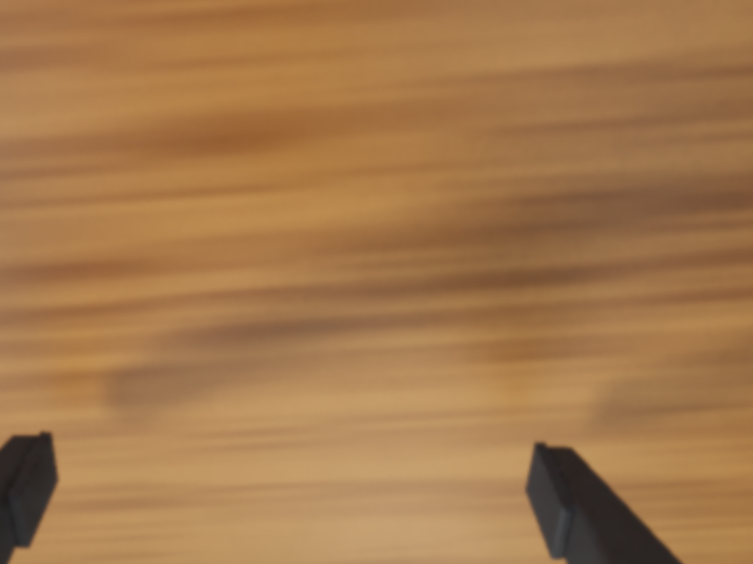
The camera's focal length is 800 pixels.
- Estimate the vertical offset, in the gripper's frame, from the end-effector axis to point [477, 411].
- Target offset 0.3 centimetres up.
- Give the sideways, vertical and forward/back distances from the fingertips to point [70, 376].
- Looks like 3.6 centimetres to the left, 1.0 centimetres up and 0.9 centimetres forward.
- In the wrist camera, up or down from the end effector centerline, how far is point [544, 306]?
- Point [544, 306] is 2.2 centimetres up.
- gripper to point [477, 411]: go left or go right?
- Right, no doubt.
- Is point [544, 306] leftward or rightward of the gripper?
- Looks like right.
